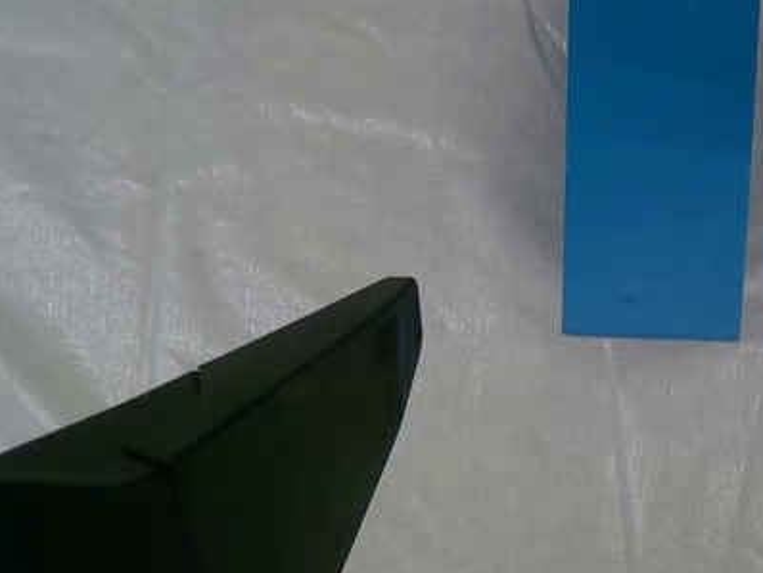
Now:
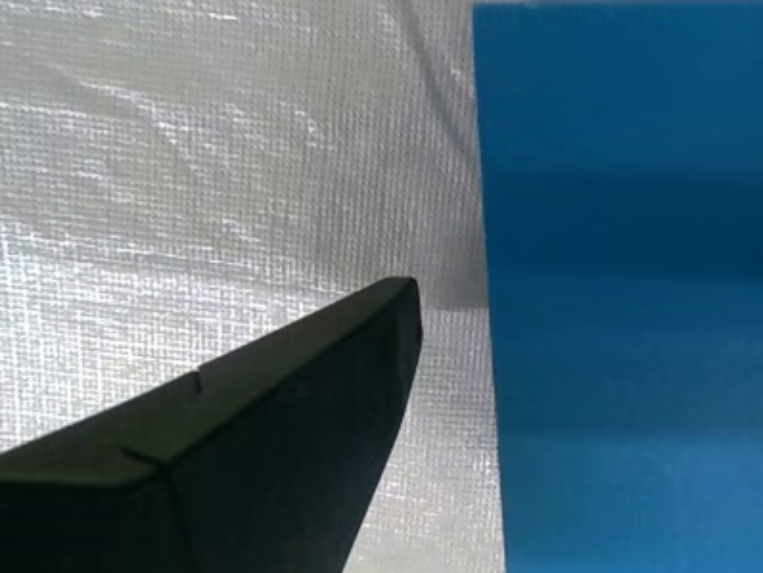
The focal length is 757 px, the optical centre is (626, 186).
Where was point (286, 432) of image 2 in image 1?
on the gripper
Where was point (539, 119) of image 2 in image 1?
[597, 22]
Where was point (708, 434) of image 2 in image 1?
[667, 181]
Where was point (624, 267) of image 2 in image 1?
[631, 94]
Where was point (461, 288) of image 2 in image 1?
[540, 148]
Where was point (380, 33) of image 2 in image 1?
[508, 0]
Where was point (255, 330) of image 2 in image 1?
[420, 168]
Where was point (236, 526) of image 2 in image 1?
on the gripper
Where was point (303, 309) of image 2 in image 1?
[449, 157]
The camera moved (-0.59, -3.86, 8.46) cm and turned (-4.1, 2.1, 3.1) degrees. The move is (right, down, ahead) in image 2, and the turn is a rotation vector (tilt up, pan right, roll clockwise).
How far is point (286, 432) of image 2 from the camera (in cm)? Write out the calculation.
Match in image 1: it moves with the camera, so can't triangulate
Estimated depth ≈ 7.3 cm
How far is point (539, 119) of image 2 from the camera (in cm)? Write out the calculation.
Match in image 1: (597, 22)
Lens distortion: small
Corrected for the turn = (597, 22) rotated by (4.1, -2.1, -3.1) degrees = (558, -34)
Disparity in y = -34 - 119 = -153 px
Pixels from centre = -34 - 186 = -220 px
Depth = (focal length × move down - pixels from centre × move ahead) / disparity = (757 × (-3.86) - (-220) × 8.46) / (-153) = (-2922.02 - (-1861.2)) / (-153) = -1060.82 / (-153) = 6.9 cm
